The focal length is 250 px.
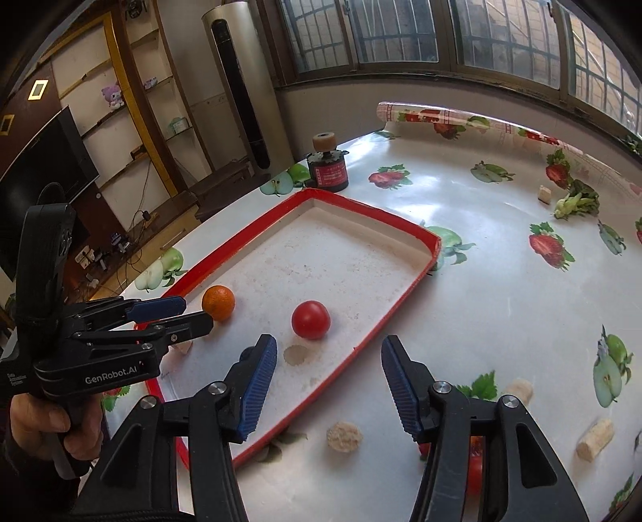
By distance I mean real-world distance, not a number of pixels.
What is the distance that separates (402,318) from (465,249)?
0.115m

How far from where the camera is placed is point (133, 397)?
190mm

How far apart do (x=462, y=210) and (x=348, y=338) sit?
23.1 cm

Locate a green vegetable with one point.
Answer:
(578,203)

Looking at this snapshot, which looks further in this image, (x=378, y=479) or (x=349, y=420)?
(x=349, y=420)

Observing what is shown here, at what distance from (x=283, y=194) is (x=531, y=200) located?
0.412 metres

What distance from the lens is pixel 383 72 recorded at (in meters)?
1.082

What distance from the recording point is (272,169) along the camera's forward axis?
6.104ft

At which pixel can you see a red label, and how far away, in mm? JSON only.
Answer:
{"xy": [329, 173], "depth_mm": 346}

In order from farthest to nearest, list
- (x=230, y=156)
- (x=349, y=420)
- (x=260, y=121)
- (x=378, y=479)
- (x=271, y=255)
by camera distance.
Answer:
(x=230, y=156), (x=260, y=121), (x=271, y=255), (x=349, y=420), (x=378, y=479)

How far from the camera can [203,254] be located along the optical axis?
12.82 inches

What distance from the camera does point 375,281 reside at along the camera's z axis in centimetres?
23.8

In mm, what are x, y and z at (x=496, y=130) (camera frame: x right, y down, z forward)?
(349, -300, 352)

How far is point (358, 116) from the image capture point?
1355mm

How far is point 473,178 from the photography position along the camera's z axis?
0.337 meters

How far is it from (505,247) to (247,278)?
30.6 centimetres

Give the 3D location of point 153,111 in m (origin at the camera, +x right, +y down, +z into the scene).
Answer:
(-1.320, -1.256, 1.204)

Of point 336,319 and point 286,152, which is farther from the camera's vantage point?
point 286,152

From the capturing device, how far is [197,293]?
27.4cm
